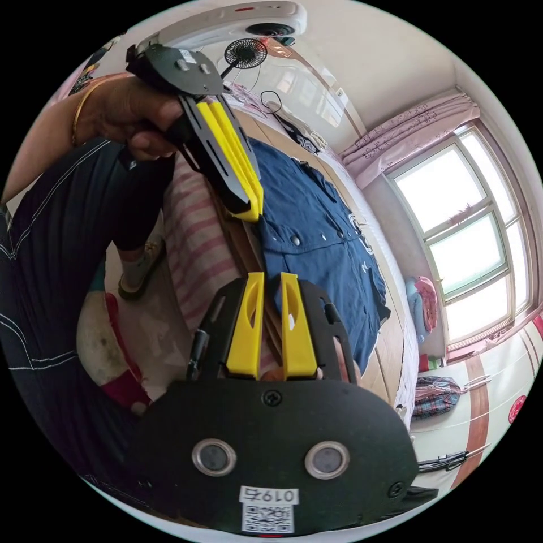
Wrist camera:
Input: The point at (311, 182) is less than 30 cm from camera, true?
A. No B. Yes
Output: A.
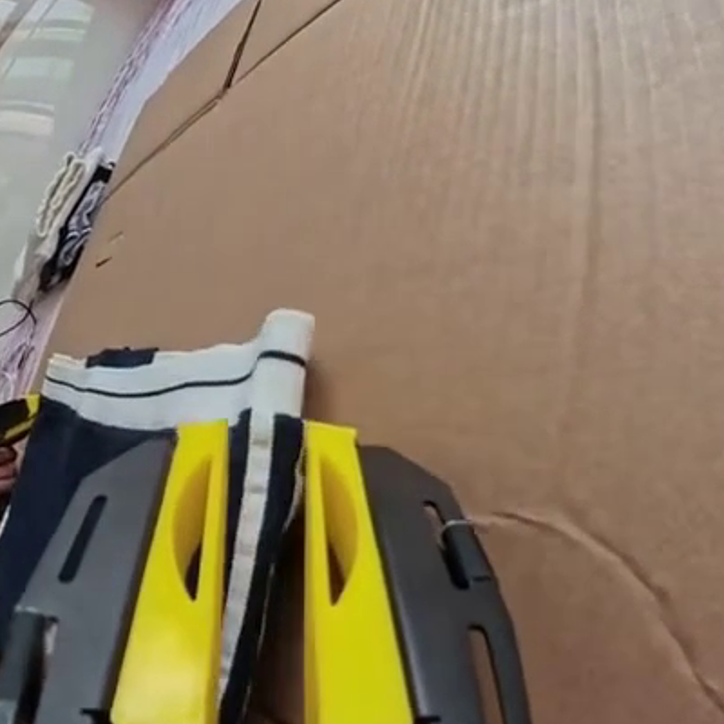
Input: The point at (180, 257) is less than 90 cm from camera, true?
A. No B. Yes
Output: B.
